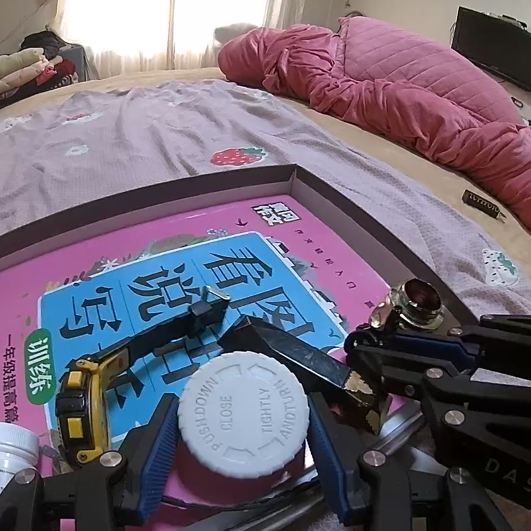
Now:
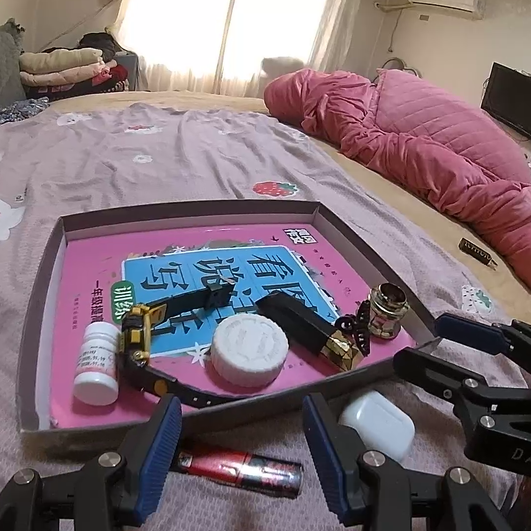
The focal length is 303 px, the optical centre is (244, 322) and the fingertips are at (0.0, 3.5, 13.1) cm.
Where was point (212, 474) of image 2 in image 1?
out of view
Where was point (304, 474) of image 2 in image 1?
out of view
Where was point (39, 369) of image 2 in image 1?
out of view
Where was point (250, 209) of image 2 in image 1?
[206, 188]
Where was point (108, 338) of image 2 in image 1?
[13, 450]
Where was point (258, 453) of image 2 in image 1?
out of view
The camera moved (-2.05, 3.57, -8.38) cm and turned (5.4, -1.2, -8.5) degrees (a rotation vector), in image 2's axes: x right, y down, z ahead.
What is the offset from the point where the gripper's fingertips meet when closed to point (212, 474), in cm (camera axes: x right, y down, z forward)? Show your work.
Match in image 1: out of view, so can't triangulate
Estimated depth ~ 15.7 cm
Right of the camera ~ -1.9 cm
Down from the camera ~ 8.7 cm
Offset = (right, down, depth) - fingertips = (-1.9, 8.7, 15.7) - (0.0, 3.5, 13.1) = (-1.9, 5.2, 2.6) cm
Between the fingers? no
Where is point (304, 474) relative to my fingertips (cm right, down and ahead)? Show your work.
Match in image 1: out of view, so can't triangulate
Estimated depth ~ 17.1 cm
Right of the camera ~ 3.8 cm
Down from the camera ~ 9.6 cm
Offset = (right, down, depth) - fingertips = (3.8, 9.6, 17.1) - (0.0, 3.5, 13.1) = (3.8, 6.1, 4.0) cm
Between the fingers? no
